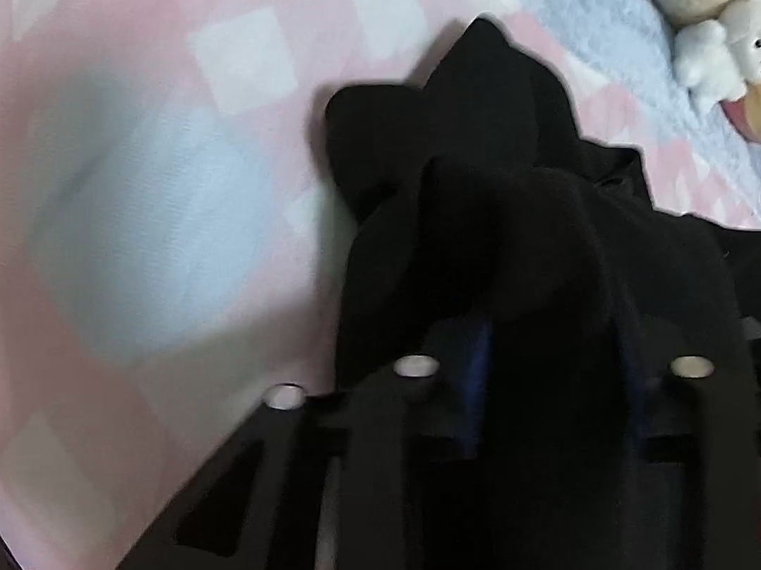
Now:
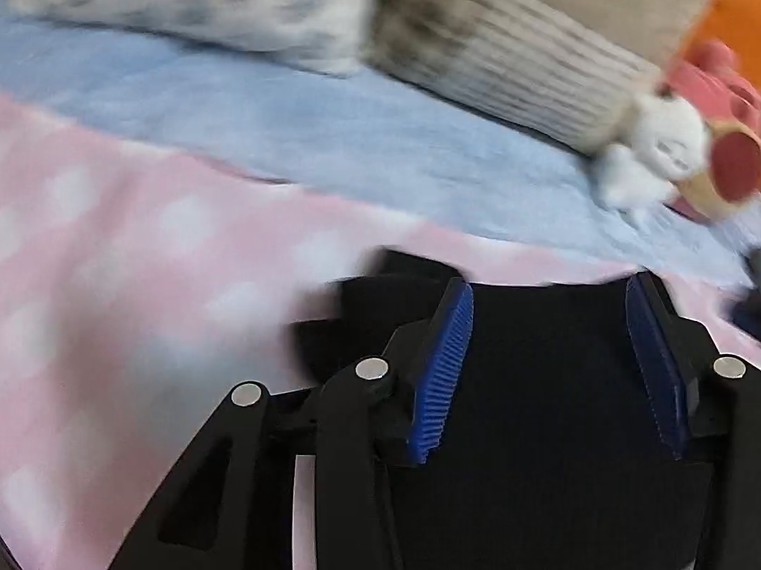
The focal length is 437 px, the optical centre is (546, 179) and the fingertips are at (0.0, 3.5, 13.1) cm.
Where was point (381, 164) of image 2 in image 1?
out of view
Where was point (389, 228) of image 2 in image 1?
[488, 3]
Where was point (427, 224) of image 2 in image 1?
[529, 16]
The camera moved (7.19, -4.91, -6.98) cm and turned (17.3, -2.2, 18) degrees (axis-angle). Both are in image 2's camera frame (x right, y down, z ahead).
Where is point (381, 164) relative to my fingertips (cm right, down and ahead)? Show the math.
Match in image 1: out of view, so can't triangulate
Estimated depth ≈ 34.8 cm
Right of the camera ≈ -13.8 cm
Down from the camera ≈ -1.2 cm
Offset = (right, down, depth) - fingertips = (-13.8, -1.2, 34.8) - (0.0, 3.5, 13.1) = (-13.8, -4.7, 21.7) cm
Would the fingertips close on that exact spot? no
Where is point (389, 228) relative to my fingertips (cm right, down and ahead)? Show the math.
Match in image 1: (488, 3)
Lens distortion: small
Corrected for the turn = (488, 3) rotated by (-17.3, 2.2, -18) degrees = (480, 164)
Parallax in x = 480 - 389 = 91 px
Pixels from centre = 480 - 546 = -66 px
Depth = (focal length · move right - pixels from centre · move ahead) / parallax = (437 · 7.19 - (-66) · (-6.98)) / 91 = (3142.03 - 460.68) / 91 = 2681.35 / 91 = 29.5 cm
Right of the camera ≈ -11.2 cm
Down from the camera ≈ 3.5 cm
Offset = (right, down, depth) - fingertips = (-11.2, 3.5, 29.5) - (0.0, 3.5, 13.1) = (-11.2, 0.0, 16.4) cm
Would the fingertips close on that exact spot? no
